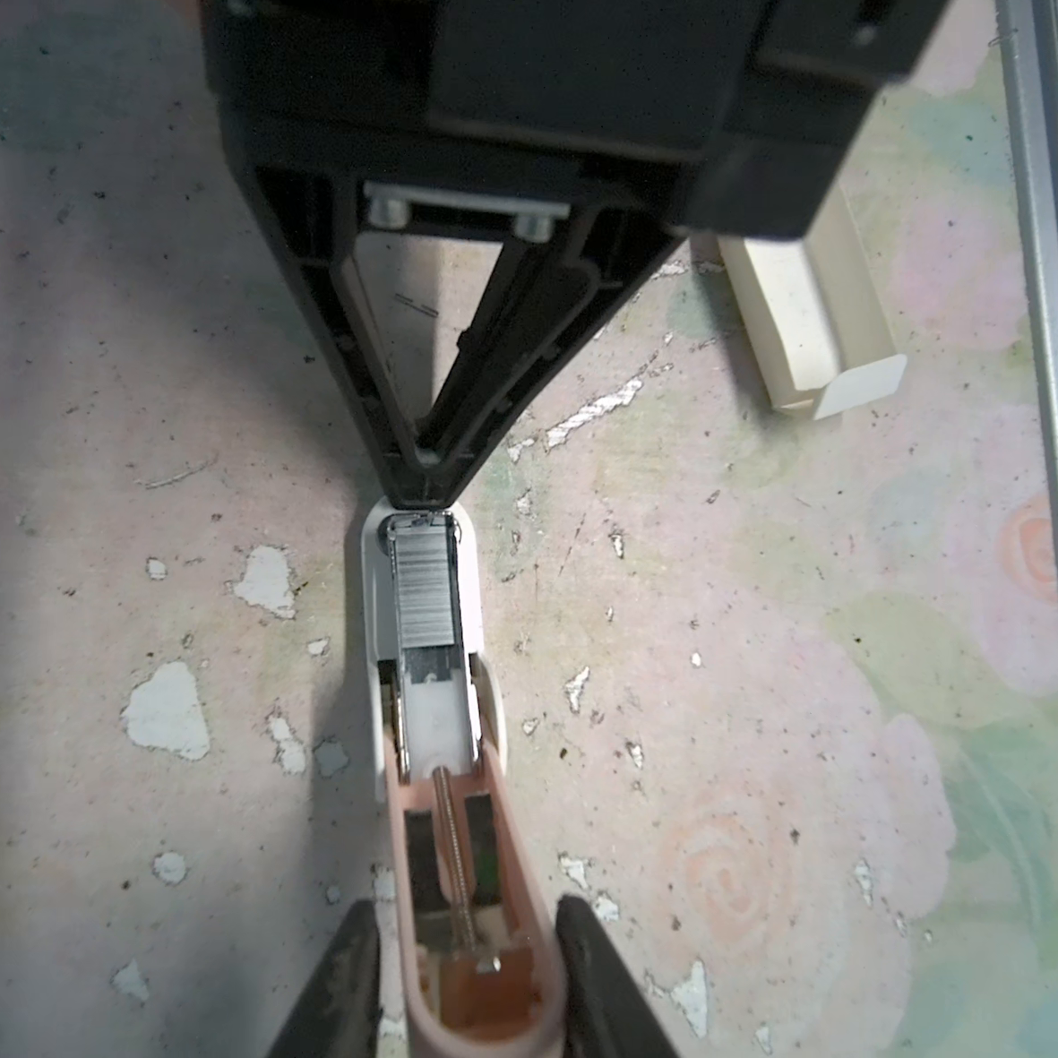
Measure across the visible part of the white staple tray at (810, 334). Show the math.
True span: about 3.8 cm
Opposite edges: (747, 334), (875, 286)
Span in pixels = sqrt((875 - 747)^2 + (334 - 286)^2) = 137 px
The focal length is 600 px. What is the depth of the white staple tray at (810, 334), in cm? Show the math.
Depth = focal length * true span / span in pixels = 600 * 3.8 / 137 = 16.6 cm
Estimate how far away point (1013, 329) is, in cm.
18.8
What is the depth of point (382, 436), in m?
0.115
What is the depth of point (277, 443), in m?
0.146
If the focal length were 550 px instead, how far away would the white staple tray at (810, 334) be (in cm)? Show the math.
Depth = focal length * true span / span in pixels = 550 * 3.8 / 137 = 15.3 cm
